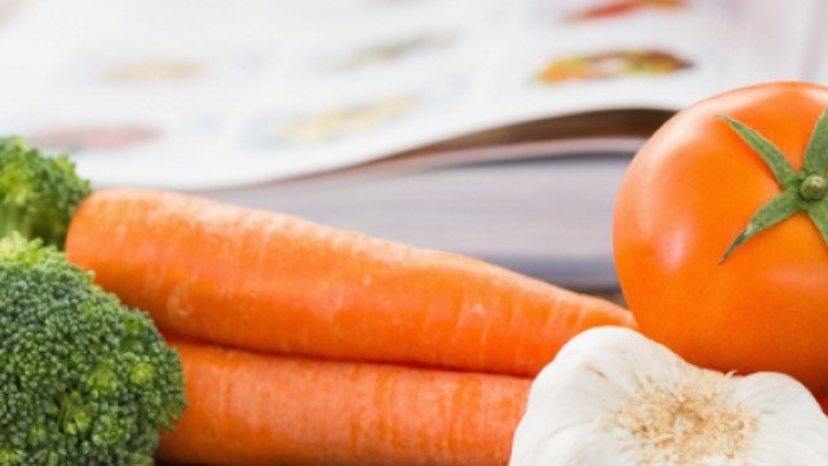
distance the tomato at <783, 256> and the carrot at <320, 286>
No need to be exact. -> Somewhere around 13 cm.
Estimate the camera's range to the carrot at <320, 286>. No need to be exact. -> Roughly 69 cm from the viewpoint.
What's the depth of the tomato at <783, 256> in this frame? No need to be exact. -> About 62 cm.
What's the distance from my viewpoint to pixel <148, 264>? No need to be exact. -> Pixel <148, 264> sits about 69 cm away.
